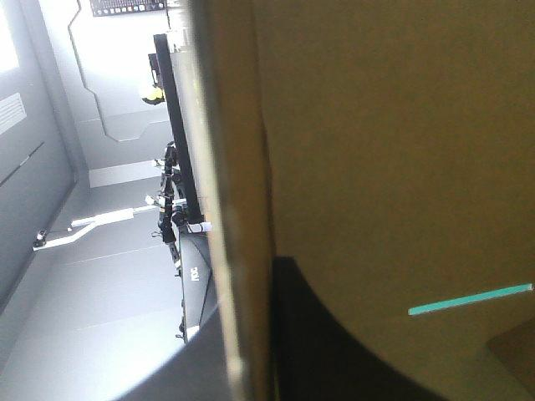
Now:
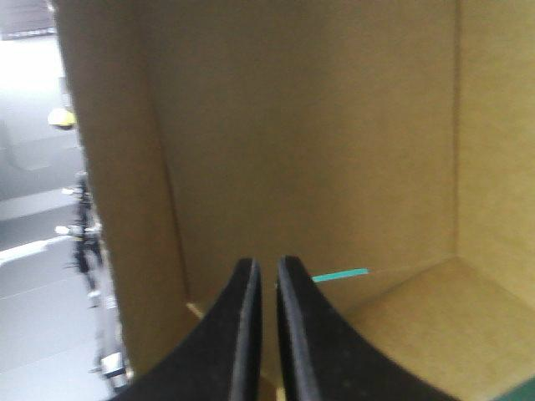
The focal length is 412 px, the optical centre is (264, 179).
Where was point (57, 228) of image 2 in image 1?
[146, 197]
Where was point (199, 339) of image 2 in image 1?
on the gripper
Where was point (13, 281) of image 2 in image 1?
[106, 245]
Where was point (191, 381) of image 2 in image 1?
on the gripper
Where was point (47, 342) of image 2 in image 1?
[133, 303]
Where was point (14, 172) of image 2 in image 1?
[109, 143]
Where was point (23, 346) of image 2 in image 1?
[112, 305]
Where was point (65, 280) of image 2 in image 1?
[151, 247]
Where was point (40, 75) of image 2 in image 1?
[133, 51]
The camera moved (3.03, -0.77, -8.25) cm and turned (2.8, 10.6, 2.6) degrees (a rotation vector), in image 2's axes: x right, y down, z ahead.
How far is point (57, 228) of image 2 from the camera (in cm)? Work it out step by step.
Same point in image 1: (146, 197)
Lens distortion: small
Corrected for the turn = (146, 197) rotated by (-2.8, -10.6, -2.6) degrees = (59, 227)
Parallax in x = 59 - 57 = 2 px, too small to triangulate
Depth by eye ≈ 345.0 cm
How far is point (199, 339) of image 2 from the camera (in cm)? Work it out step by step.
Same point in image 1: it moves with the camera, so can't triangulate
Depth by eye ≈ 7.7 cm
